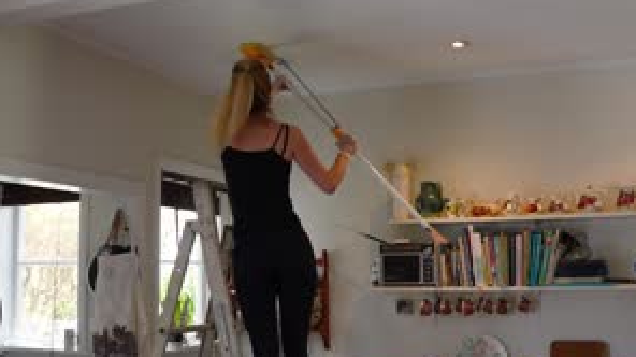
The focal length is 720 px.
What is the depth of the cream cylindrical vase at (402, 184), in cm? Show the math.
Edges: (400, 161), (400, 221)
Physical span ≈ 32.8 cm
Apparent span = 221 − 161 = 60 px
Depth = focal length × physical span / apparent span = 720 × 32.8 / 60 = 393.6 cm
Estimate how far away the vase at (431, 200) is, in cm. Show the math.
Edges: (430, 180), (430, 215)
Physical span ≈ 19.1 cm
Apparent span = 215 − 180 = 35 px
Depth = focal length × physical span / apparent span = 720 × 19.1 / 35 = 392.9 cm
